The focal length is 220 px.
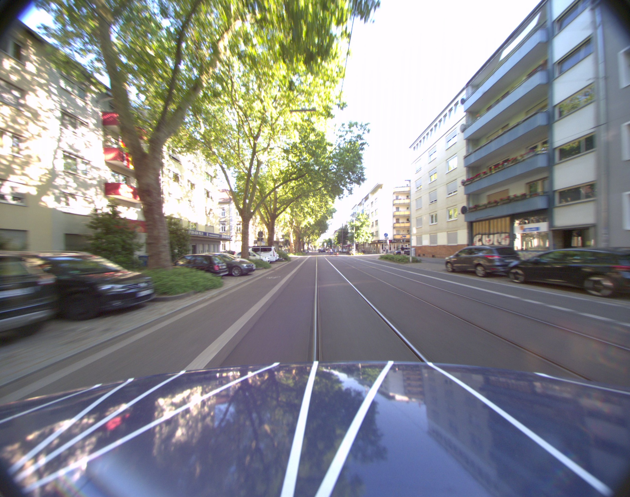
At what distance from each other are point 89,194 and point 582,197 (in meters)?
32.5

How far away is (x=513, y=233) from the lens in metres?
17.0

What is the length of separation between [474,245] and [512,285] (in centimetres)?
1283

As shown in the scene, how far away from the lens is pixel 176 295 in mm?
7480

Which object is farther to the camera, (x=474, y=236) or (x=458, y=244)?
(x=458, y=244)

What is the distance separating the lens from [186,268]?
11426 mm

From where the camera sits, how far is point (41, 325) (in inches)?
158

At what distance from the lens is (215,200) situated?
37.3m

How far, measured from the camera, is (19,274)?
3920mm

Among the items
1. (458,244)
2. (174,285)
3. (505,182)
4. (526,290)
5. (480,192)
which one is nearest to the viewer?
(174,285)

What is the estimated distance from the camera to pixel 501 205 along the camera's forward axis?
17381 mm

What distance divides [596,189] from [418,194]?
21.5 meters

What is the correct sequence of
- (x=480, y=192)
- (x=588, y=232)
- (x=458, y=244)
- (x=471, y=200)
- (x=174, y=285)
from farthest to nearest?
1. (x=458, y=244)
2. (x=471, y=200)
3. (x=480, y=192)
4. (x=588, y=232)
5. (x=174, y=285)

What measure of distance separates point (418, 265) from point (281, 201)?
21937mm

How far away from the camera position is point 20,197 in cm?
1280

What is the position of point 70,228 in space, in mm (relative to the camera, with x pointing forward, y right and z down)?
(15254, -16976, -1570)

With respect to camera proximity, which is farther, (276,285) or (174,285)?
(276,285)

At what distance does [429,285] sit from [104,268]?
466 inches

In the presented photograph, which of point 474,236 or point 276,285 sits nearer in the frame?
point 276,285

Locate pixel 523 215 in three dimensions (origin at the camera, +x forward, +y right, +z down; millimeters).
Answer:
(16134, 15114, -2568)

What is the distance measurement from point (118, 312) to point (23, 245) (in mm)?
10517

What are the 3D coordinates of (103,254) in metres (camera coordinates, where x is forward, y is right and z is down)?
(14.83, -14.27, 0.26)

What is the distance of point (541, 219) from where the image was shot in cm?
1573
